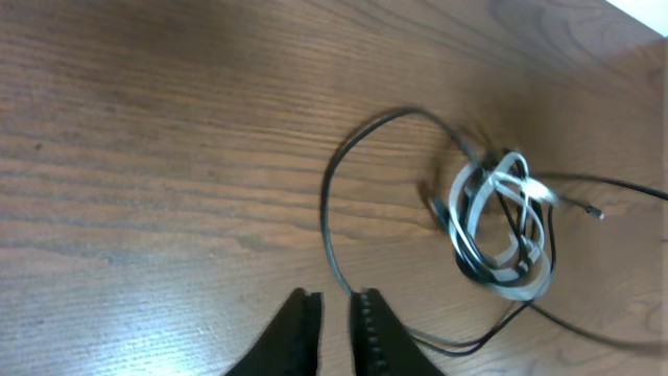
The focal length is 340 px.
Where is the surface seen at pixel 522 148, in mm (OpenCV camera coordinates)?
(236, -50, 429)

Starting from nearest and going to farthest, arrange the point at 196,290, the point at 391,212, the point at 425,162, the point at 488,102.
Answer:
1. the point at 196,290
2. the point at 391,212
3. the point at 425,162
4. the point at 488,102

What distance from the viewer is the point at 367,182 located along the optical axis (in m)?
0.304

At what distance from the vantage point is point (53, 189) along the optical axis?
19.1 cm

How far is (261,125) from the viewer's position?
25.4 cm

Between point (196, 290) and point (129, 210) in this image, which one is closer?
point (129, 210)

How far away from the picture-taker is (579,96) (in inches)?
19.97

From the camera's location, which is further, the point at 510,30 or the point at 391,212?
the point at 510,30

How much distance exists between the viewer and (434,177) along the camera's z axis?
34.9 cm

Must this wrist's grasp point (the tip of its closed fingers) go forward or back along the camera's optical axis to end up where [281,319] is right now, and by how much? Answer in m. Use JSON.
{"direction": "back", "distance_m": 0.021}

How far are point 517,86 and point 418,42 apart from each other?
0.562 feet

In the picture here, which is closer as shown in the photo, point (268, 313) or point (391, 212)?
point (268, 313)

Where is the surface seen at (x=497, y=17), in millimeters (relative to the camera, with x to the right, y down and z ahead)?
(193, -205, 403)

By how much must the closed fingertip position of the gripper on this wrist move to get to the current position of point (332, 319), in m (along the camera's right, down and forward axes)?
(-0.002, 0.077, 0.191)

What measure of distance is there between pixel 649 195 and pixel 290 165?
74.6 centimetres

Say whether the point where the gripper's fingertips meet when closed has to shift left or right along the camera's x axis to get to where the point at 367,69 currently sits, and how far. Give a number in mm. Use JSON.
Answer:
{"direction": "right", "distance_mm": 29}

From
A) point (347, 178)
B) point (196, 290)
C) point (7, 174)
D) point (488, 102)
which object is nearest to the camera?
point (7, 174)

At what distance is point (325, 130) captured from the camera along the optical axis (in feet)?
0.925

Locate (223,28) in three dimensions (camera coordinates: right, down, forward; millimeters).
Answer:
(-80, -113, 239)

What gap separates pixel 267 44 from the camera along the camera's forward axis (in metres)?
0.256

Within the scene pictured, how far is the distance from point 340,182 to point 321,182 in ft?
0.059

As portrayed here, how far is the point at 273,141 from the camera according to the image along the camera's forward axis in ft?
0.850

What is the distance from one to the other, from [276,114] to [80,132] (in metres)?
0.124

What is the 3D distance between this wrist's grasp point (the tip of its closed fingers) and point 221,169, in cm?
17.2

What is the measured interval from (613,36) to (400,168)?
20.70 inches

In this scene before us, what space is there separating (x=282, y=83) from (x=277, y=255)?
0.133 m

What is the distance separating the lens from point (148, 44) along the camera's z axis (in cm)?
21.5
